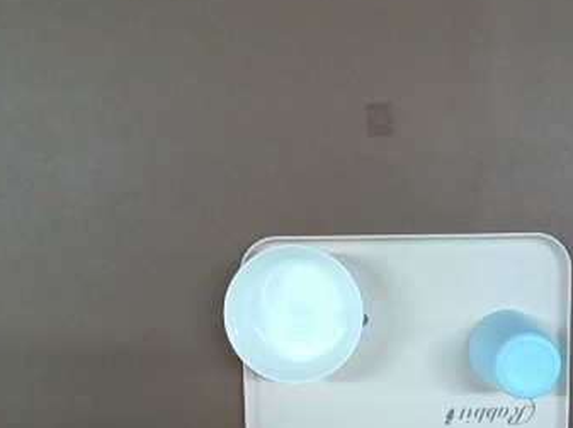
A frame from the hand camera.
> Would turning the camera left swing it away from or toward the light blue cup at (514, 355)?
away from
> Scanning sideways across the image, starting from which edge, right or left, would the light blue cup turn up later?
left
